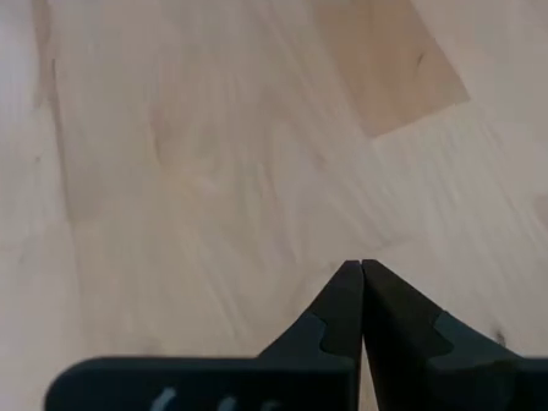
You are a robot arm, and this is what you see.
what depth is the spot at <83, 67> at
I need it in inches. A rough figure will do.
9
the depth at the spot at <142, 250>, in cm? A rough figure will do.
18
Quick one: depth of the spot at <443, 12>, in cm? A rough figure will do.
18
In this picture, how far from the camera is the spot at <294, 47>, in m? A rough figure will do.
0.19
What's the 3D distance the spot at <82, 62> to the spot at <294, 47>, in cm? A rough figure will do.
12
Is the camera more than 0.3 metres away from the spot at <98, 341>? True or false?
false
